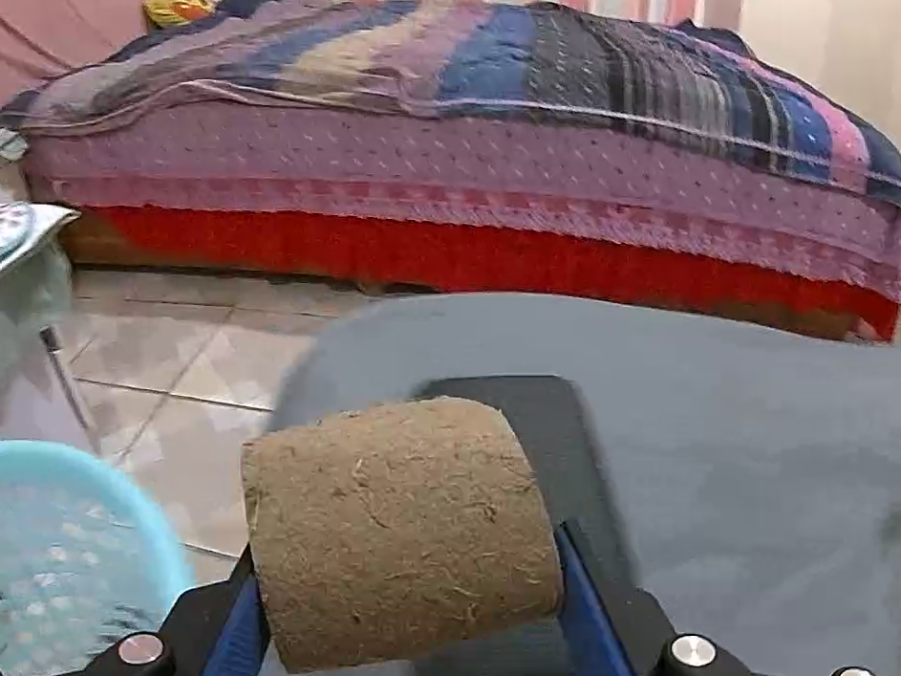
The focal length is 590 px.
**Exceeds 4 cm in width: the brown cardboard roll at 401,535? (yes/no)**
Yes.

**Which is at less depth: the brown cardboard roll at 401,535 or the teal basket at 13,557?**
The brown cardboard roll.

**Please compute the straight-line distance between the teal basket at 13,557 and the brown cardboard roll at 401,535.**
31.6 cm.

